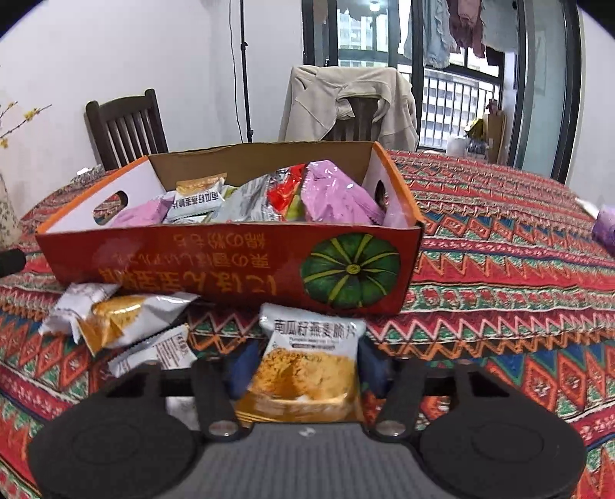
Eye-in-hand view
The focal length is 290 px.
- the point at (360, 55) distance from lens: 150.3 cm
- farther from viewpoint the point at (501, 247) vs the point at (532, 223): the point at (532, 223)
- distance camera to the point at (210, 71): 136.3 cm
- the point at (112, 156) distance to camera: 70.2 cm
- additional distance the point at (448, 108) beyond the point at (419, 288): 271.2 cm
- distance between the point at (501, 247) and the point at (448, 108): 379.6 cm
